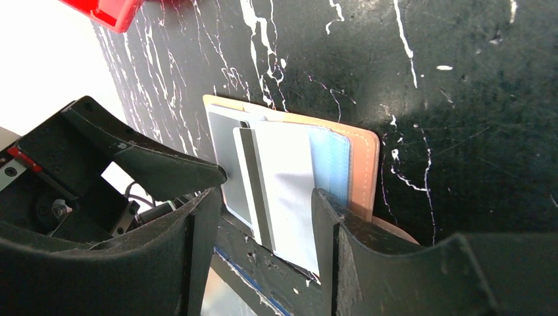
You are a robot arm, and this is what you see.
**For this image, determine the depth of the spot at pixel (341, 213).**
About 10 centimetres.

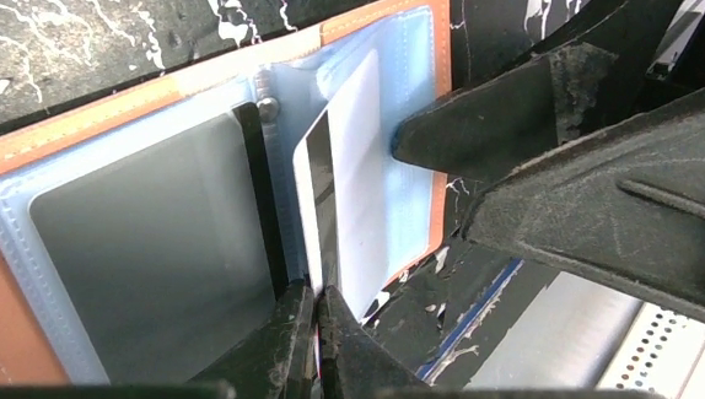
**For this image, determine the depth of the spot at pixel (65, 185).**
About 9 centimetres.

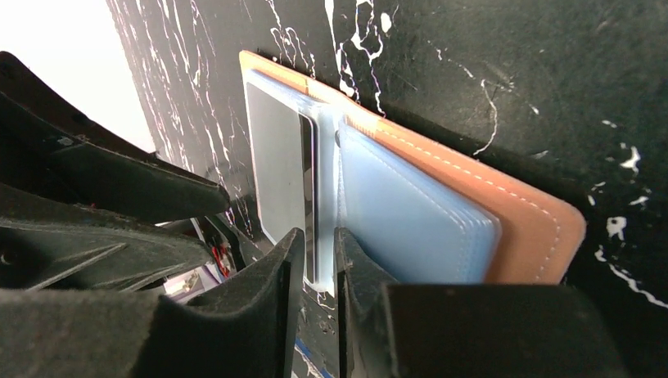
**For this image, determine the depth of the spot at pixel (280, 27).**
About 14 centimetres.

